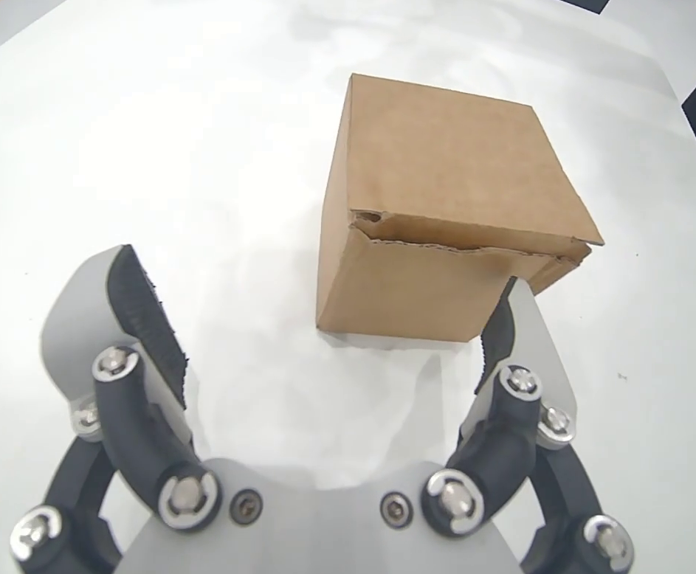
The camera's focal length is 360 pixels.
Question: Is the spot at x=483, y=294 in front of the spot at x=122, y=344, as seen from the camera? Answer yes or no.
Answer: no

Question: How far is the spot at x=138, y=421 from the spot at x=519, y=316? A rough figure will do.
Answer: 10 cm

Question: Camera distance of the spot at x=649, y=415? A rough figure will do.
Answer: 19 cm

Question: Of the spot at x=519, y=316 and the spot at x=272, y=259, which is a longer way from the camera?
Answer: the spot at x=272, y=259

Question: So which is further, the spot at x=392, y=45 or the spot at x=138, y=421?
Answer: the spot at x=392, y=45

